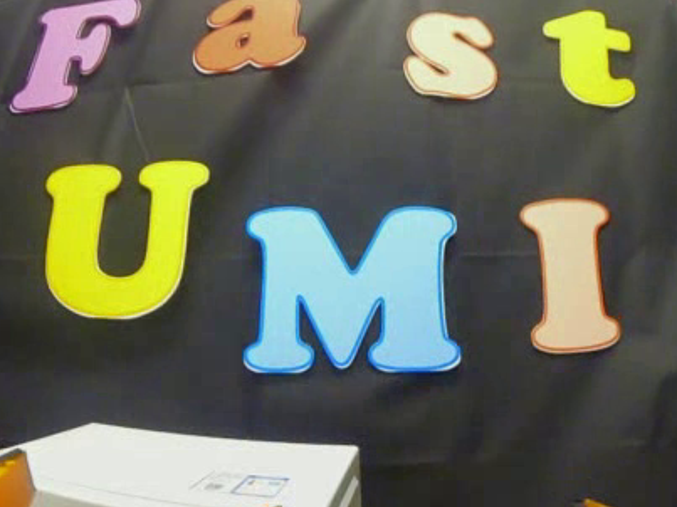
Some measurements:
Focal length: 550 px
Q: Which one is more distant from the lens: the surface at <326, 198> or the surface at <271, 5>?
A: The surface at <271, 5>.
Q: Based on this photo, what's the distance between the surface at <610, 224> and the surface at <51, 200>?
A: 108.8 cm.
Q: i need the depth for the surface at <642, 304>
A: 83.8 cm.
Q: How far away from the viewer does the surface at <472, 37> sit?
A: 102.0 cm.
